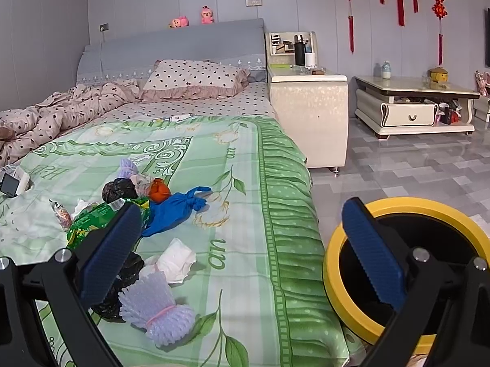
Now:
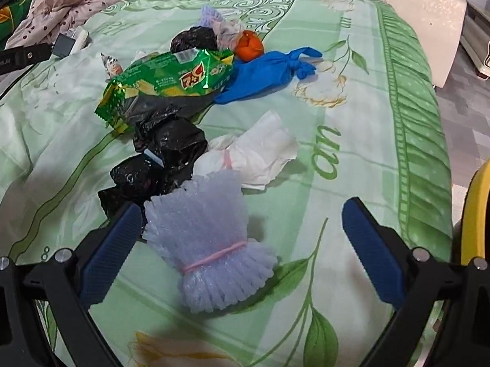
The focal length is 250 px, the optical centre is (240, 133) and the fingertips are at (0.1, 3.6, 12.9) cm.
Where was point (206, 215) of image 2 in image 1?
[152, 293]
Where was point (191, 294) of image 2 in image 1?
[153, 334]
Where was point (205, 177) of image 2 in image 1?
[146, 277]
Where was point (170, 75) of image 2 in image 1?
[109, 221]
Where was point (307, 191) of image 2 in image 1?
[208, 278]
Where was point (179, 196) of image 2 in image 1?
[135, 285]
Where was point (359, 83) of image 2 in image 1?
[238, 204]
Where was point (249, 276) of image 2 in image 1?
[182, 322]
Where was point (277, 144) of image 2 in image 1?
[182, 256]
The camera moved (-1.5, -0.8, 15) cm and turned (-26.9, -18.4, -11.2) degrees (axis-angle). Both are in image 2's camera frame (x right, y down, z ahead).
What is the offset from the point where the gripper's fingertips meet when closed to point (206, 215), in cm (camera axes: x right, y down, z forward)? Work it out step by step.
Same point in image 1: (152, 293)
Lens distortion: too large to triangulate
Depth by eye ≈ 12.8 cm
Right of the camera ≈ -1.8 cm
Down from the camera ≈ 4.4 cm
Offset = (right, down, depth) - fingertips = (-1.8, 4.4, 12.8) - (0.1, 3.6, 12.9) = (-1.9, 0.8, -0.1) cm
If I closed now, would that point be between the fingertips? yes
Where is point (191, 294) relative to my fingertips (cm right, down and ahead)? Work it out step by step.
Same point in image 1: (153, 334)
Lens distortion: too large to triangulate
Depth by eye ≈ 11.3 cm
Right of the camera ≈ -2.7 cm
Down from the camera ≈ 8.8 cm
Offset = (right, down, depth) - fingertips = (-2.7, 8.8, 11.3) - (0.1, 3.6, 12.9) = (-2.8, 5.2, -1.6) cm
If I closed now, would that point be between the fingertips? no
